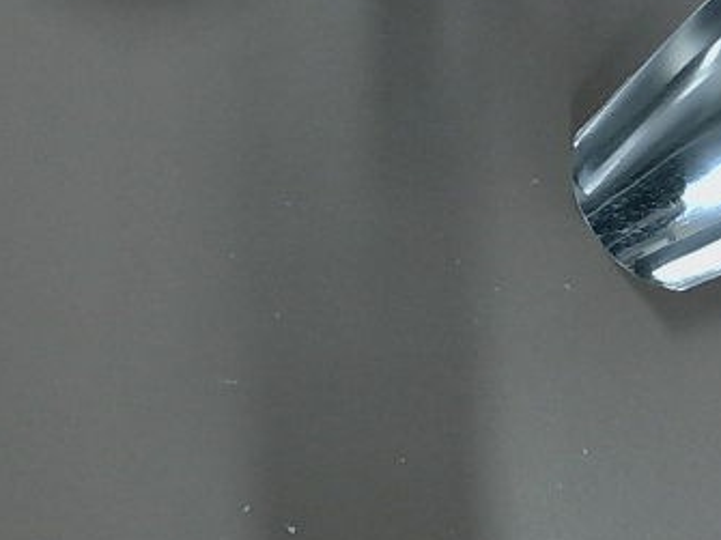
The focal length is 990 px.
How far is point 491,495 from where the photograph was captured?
38.2 centimetres

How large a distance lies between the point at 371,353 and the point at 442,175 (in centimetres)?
7.5

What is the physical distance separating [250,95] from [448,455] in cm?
16.2

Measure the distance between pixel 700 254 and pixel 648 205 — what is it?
1.05 inches

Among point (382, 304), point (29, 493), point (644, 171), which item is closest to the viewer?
point (644, 171)

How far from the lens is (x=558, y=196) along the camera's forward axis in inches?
14.92

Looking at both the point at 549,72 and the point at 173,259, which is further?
the point at 173,259

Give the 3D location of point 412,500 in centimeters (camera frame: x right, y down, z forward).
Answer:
(2.0, 8.8, 38.8)

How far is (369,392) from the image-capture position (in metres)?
0.393

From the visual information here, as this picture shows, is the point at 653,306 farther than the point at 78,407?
No

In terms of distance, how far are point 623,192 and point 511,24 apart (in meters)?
0.080

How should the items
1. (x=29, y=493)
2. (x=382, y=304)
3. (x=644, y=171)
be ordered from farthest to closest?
1. (x=29, y=493)
2. (x=382, y=304)
3. (x=644, y=171)

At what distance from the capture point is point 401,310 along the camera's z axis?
39.1 cm

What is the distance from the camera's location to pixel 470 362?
0.385m

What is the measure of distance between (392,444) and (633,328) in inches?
4.05

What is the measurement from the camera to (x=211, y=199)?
407mm

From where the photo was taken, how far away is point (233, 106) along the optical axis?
0.407 m

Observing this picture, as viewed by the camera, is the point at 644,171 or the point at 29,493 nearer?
the point at 644,171

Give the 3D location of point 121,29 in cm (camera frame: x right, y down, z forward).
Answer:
(-9.7, -9.9, 41.7)

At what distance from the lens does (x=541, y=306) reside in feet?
1.244

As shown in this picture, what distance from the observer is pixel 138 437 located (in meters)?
0.411

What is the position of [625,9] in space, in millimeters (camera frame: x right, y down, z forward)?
(103, -102, 375)
